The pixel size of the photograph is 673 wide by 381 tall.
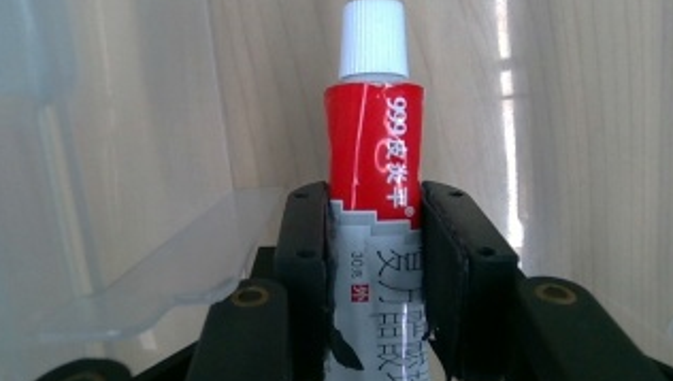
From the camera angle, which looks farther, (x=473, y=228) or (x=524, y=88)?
(x=524, y=88)

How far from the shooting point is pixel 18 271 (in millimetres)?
148

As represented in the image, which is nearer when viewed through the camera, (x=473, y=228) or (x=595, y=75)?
(x=473, y=228)

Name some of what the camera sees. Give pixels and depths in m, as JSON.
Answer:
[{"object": "red-and-white tube", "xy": [373, 160], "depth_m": 0.091}]

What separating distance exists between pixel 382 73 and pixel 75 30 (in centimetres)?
10.1

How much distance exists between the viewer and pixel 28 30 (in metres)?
0.137

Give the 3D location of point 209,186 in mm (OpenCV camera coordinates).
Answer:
(-40, -1, 147)

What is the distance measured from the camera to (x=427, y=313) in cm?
9.1

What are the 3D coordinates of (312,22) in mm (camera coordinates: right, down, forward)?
(-7, -51, 140)

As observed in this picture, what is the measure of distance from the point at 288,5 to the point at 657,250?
0.145 metres

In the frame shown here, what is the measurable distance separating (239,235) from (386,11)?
0.084 metres

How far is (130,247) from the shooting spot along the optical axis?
0.489 ft

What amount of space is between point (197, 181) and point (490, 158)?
94 millimetres

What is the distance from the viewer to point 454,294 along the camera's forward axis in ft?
0.251

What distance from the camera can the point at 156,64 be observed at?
0.140m

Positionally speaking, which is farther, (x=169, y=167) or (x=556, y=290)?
(x=169, y=167)

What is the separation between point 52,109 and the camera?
0.462 feet

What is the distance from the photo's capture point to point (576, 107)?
14.6 cm
